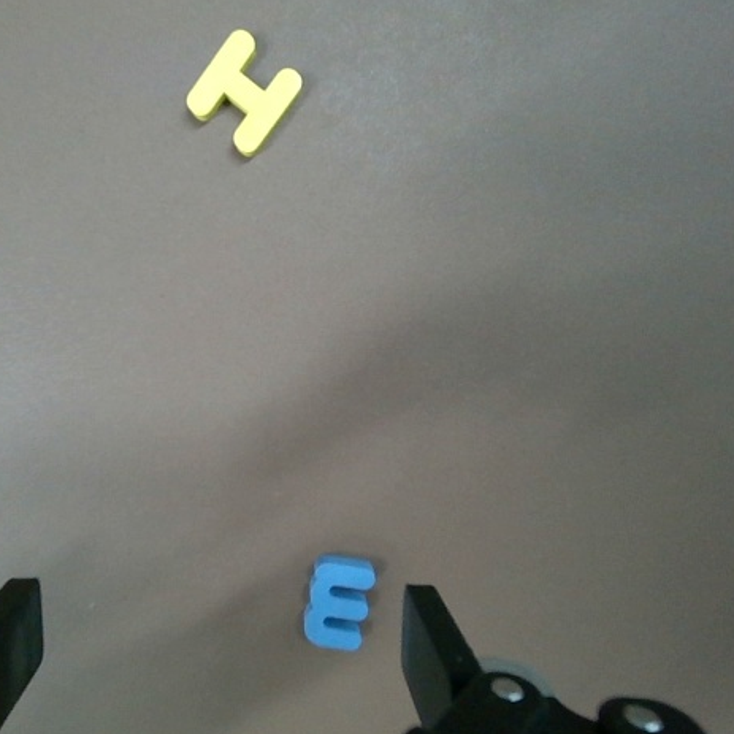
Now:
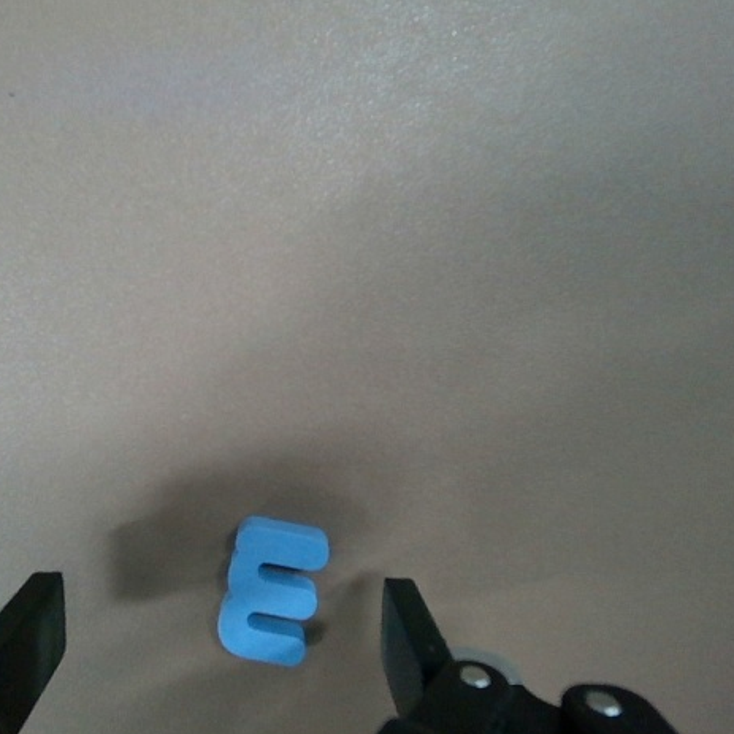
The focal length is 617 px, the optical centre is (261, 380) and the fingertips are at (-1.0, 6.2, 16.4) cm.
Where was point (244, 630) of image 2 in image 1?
[321, 628]
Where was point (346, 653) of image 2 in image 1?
[390, 641]
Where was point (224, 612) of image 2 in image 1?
[307, 618]
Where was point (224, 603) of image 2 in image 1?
[307, 611]
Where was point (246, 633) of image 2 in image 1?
[322, 630]
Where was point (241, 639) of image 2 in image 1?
[319, 634]
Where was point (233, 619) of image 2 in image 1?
[314, 622]
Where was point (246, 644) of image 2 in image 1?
[323, 637]
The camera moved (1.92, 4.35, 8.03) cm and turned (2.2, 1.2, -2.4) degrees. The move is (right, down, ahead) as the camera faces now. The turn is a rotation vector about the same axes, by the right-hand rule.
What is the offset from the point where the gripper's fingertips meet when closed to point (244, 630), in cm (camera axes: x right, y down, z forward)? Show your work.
In image 1: (321, 628)
Lens distortion: small
Corrected for the turn = (321, 628) rotated by (-2.2, -1.2, 2.4) degrees = (298, 658)
Parallax in x = 298 - 244 = 54 px
Pixels from centre = 298 - 261 = 37 px
Depth = (focal length * move right - pixels from centre * move ahead) / parallax = (617 * 1.92 - 37 * 8.03) / 54 = (1184.64 - 297.11) / 54 = 887.53 / 54 = 16.4 cm
Right of the camera = (x - centre x) * depth / focal length = (244 - 261) * 16.4 / 617 = -0.5 cm
Down from the camera = (y - centre y) * depth / focal length = (630 - 380) * 16.4 / 617 = 6.6 cm
From the fingertips = (right, down, depth) - fingertips = (-0.5, 6.6, 16.4) - (-1.0, 6.2, 16.4) = (0.5, 0.4, 0.0) cm
Is that point where the fingertips would close? yes
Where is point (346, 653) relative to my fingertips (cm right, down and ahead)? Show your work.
In image 1: (390, 641)
Lens distortion: small
Corrected for the turn = (390, 641) rotated by (-2.2, -1.2, 2.4) degrees = (367, 673)
Parallax in x = 367 - 346 = 21 px
Pixels from centre = 367 - 261 = 106 px
Depth = (focal length * move right - pixels from centre * move ahead) / parallax = (617 * 1.92 - 106 * 8.03) / 21 = (1184.64 - 851.18) / 21 = 333.46 / 21 = 15.9 cm
Right of the camera = (x - centre x) * depth / focal length = (346 - 261) * 15.9 / 617 = 2.2 cm
Down from the camera = (y - centre y) * depth / focal length = (653 - 380) * 15.9 / 617 = 7.0 cm
From the fingertips = (right, down, depth) - fingertips = (2.2, 7.0, 15.9) - (-1.0, 6.2, 16.4) = (3.2, 0.8, -0.5) cm
Is that point where the fingertips would close? maybe
